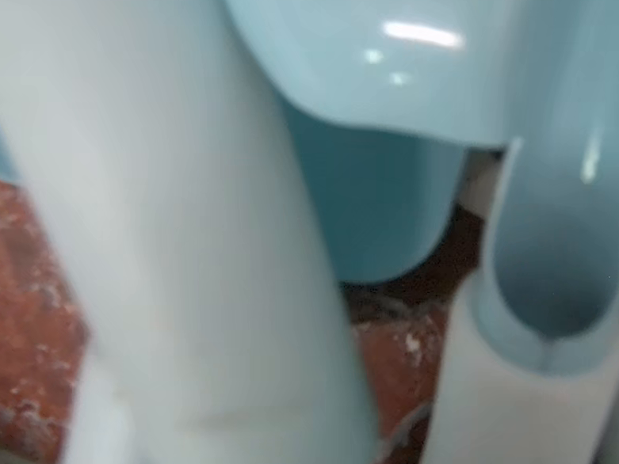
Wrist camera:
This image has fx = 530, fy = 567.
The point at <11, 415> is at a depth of 124 mm.
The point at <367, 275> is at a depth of 77 mm.
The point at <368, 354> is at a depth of 92 mm.
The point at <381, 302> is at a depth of 87 mm.
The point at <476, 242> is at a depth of 77 mm.
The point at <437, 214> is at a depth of 71 mm.
